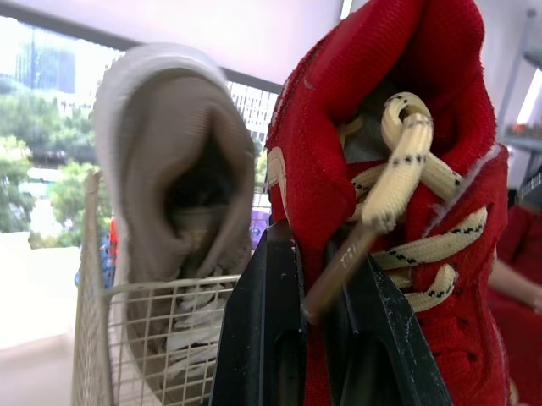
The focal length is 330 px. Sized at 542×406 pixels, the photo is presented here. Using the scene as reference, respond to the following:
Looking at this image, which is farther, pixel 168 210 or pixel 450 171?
pixel 168 210

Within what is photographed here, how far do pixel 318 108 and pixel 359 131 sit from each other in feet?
0.06

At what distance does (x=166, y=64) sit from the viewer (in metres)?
0.16

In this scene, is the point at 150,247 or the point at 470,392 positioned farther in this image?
the point at 150,247

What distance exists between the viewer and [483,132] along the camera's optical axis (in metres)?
0.08

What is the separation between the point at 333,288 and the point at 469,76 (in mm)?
63

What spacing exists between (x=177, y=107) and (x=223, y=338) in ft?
0.39

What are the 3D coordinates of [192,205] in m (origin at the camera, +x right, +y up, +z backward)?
(-0.045, -0.001, -0.185)

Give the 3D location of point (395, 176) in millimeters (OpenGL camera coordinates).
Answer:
(26, 6, -72)

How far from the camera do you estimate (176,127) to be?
15.2 cm

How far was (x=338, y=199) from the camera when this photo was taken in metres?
0.07

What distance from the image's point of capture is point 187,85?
0.16 metres

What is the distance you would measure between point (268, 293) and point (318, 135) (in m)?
0.04

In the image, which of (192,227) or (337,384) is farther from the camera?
(192,227)

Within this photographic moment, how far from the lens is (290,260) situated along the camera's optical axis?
7.2 centimetres

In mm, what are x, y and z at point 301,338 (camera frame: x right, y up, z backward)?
(5, -25, -61)

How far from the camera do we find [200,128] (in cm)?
15.9

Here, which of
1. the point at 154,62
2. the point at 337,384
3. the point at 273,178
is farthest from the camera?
the point at 154,62

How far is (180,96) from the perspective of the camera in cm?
15.5

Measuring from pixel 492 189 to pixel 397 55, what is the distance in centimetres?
3.8

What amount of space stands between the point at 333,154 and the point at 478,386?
77mm

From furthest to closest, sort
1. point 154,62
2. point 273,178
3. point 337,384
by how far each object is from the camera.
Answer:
point 154,62, point 273,178, point 337,384

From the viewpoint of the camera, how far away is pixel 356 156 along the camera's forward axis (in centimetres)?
9.4
